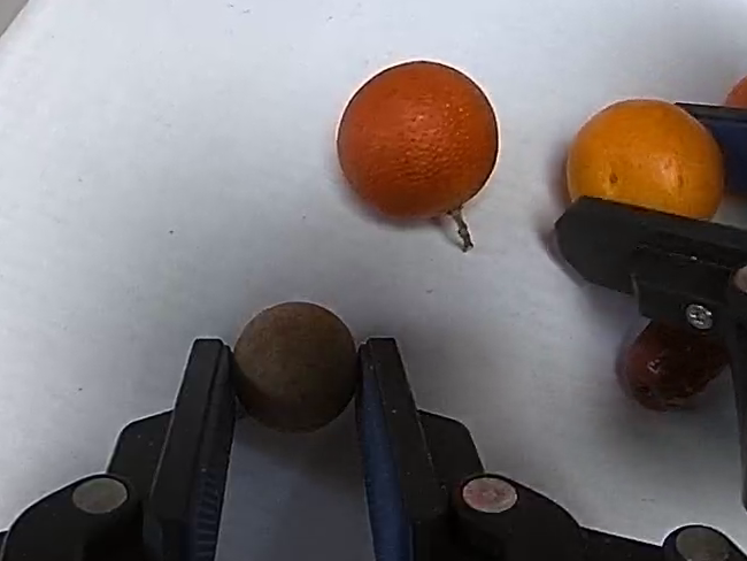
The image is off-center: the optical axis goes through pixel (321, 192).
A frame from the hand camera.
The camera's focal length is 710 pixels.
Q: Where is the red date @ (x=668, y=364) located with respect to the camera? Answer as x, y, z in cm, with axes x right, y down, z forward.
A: (7.1, 3.6, 11.8)
